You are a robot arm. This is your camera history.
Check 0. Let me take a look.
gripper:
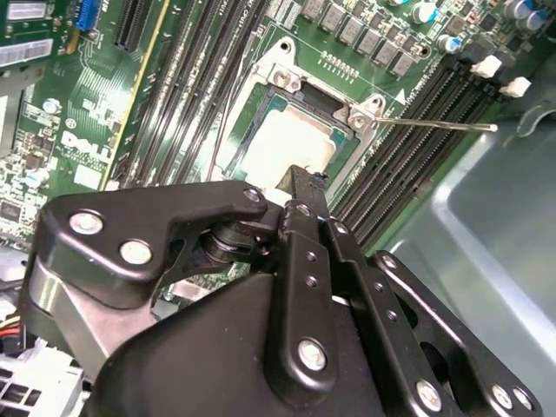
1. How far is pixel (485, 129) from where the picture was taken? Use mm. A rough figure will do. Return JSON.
{"estimate_mm": 121}
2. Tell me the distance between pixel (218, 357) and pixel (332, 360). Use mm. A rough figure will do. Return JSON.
{"estimate_mm": 21}
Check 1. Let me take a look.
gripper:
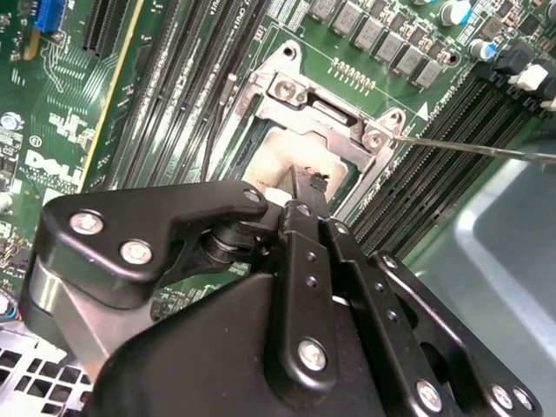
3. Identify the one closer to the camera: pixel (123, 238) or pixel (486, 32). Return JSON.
{"estimate": "pixel (123, 238)"}
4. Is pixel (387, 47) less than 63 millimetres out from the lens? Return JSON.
{"estimate": false}
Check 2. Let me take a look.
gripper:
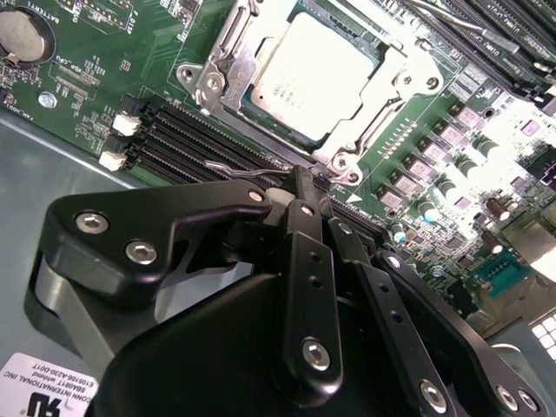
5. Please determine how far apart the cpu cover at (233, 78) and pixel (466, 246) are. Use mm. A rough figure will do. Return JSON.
{"estimate_mm": 161}
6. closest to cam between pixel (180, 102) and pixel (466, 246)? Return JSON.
{"estimate": "pixel (180, 102)"}
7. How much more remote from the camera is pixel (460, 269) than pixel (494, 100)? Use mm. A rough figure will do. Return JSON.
{"estimate_mm": 53}
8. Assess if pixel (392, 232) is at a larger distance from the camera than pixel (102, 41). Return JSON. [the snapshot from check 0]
{"estimate": true}
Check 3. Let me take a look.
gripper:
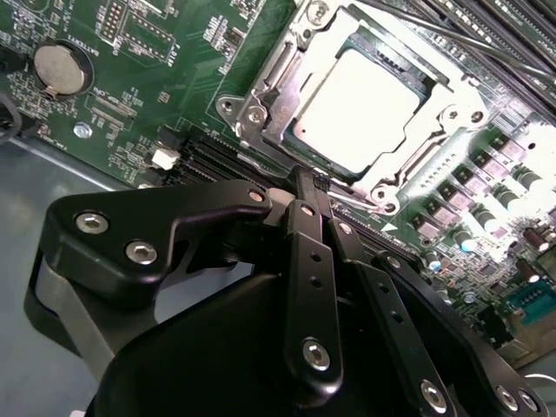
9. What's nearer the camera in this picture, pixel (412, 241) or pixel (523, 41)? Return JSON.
{"estimate": "pixel (523, 41)"}
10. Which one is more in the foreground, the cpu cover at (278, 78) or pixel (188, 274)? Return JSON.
{"estimate": "pixel (188, 274)"}
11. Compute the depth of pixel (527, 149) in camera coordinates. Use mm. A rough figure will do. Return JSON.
{"estimate_mm": 159}
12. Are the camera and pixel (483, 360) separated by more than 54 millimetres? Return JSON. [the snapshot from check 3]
{"estimate": true}
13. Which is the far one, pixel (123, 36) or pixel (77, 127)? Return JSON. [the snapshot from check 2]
{"estimate": "pixel (77, 127)"}
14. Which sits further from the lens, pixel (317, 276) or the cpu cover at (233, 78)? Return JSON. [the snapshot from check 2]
{"estimate": "cpu cover at (233, 78)"}
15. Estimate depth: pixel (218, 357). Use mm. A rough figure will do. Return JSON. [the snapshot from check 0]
{"estimate_mm": 61}
